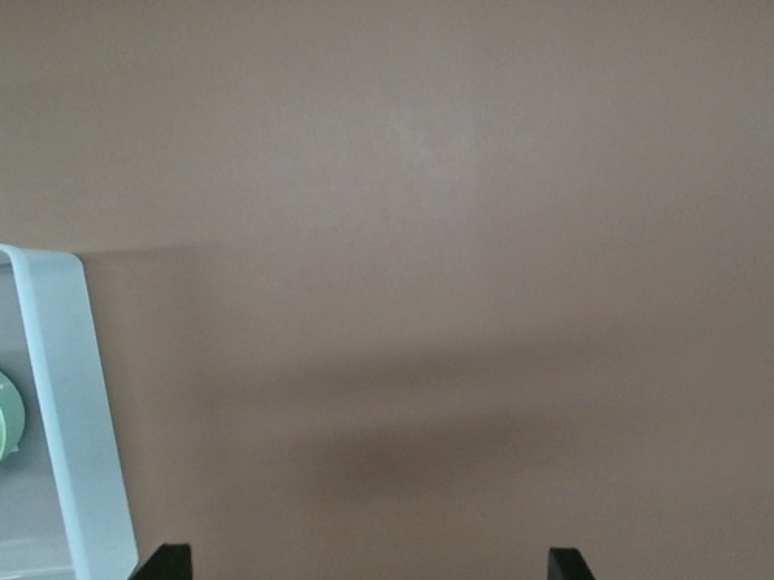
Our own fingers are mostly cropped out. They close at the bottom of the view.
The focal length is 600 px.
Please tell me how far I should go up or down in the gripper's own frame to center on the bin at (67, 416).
3.4 cm down.
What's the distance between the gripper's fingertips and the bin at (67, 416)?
40.3 cm.
